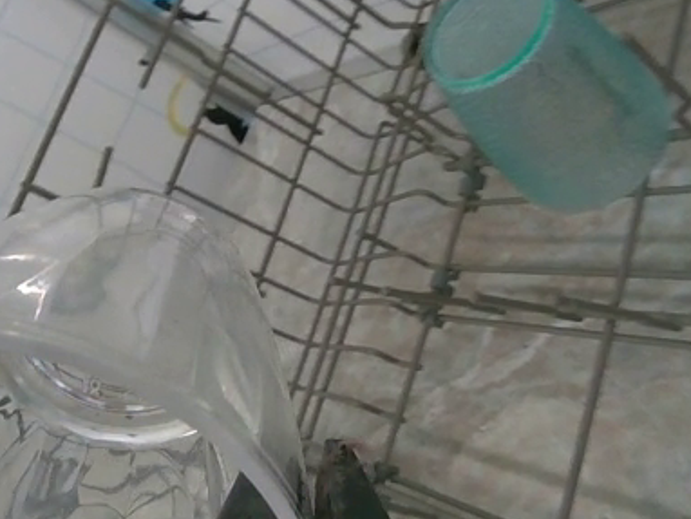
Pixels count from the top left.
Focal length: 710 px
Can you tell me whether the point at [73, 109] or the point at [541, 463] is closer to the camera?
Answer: Going with the point at [541, 463].
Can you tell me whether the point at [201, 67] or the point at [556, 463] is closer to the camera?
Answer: Going with the point at [556, 463].
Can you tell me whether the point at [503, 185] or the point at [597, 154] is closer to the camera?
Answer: Going with the point at [597, 154].
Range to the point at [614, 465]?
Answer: I'd estimate 13 inches.
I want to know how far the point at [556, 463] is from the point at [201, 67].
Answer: ~24 inches
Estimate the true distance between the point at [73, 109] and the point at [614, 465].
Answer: ~25 inches
